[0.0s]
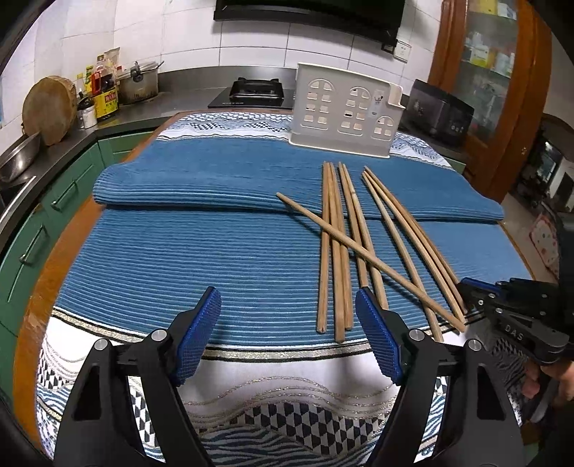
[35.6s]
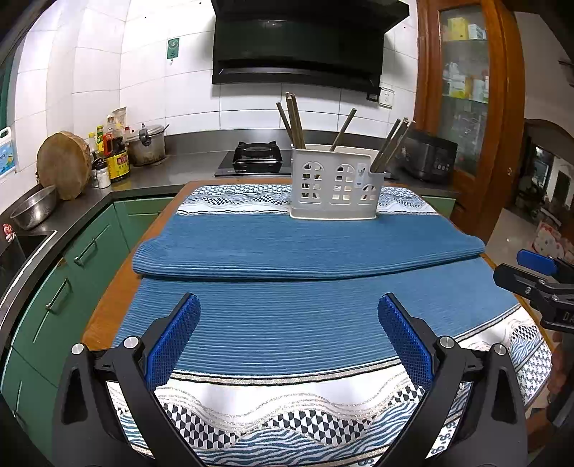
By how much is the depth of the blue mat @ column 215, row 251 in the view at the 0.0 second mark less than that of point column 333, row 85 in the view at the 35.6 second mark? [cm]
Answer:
76.8 cm.
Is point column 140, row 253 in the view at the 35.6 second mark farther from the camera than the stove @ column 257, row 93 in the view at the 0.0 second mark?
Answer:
No.
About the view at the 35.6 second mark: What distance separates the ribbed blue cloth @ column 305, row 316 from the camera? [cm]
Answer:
Approx. 25.9 cm.
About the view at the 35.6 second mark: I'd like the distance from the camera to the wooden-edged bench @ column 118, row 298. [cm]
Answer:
Approx. 25.0 cm.
